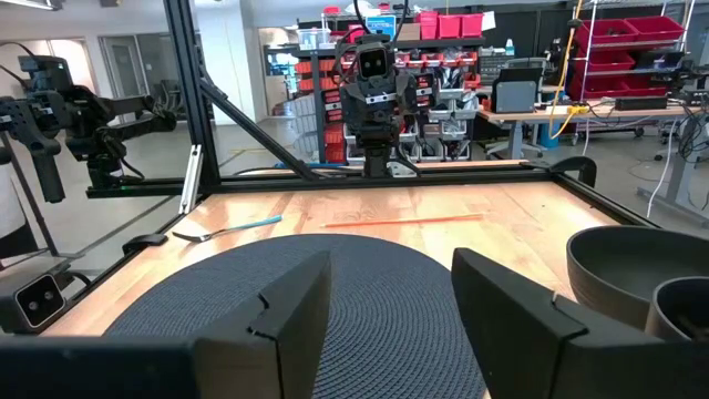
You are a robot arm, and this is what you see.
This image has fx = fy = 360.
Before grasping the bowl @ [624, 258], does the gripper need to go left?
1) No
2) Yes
1) No
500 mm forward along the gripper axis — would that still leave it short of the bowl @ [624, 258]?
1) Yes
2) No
2) No
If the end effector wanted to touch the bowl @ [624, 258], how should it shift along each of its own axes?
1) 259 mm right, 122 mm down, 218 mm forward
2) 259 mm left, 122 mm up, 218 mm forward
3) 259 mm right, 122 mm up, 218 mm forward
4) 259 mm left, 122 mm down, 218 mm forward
1) 259 mm right, 122 mm down, 218 mm forward
